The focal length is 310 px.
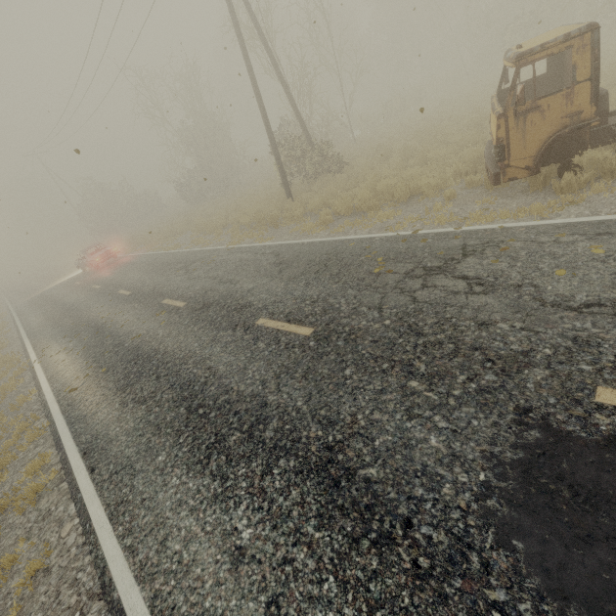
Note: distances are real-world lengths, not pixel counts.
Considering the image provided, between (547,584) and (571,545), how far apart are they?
11.9 inches

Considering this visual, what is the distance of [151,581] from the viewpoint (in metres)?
3.04

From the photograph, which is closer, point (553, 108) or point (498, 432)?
point (498, 432)

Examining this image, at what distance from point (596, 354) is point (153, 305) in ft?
33.5

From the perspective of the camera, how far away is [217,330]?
6.59 metres

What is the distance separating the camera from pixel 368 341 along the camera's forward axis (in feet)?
14.5

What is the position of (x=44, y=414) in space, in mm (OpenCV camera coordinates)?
(-6028, 2423, 7164)

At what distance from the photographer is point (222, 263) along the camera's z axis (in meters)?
10.7

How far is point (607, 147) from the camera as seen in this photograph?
705 cm

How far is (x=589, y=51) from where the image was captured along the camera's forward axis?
17.1 ft

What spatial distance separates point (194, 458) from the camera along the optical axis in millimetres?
4037

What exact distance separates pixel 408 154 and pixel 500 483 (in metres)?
13.2

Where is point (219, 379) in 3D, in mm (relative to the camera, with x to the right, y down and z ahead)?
(-1453, 1178, 5146)

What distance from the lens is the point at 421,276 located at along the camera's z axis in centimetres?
530

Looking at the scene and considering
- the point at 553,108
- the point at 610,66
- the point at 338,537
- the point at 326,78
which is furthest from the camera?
the point at 326,78

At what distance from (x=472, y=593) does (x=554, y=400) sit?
1713 millimetres

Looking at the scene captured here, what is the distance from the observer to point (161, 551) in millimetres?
3227

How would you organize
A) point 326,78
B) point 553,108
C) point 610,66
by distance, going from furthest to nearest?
point 326,78
point 610,66
point 553,108

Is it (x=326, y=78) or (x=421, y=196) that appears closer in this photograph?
(x=421, y=196)

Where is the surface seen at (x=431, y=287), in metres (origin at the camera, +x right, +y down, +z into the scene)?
(1.94, -0.32, 4.91)

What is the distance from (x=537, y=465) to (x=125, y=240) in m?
33.7
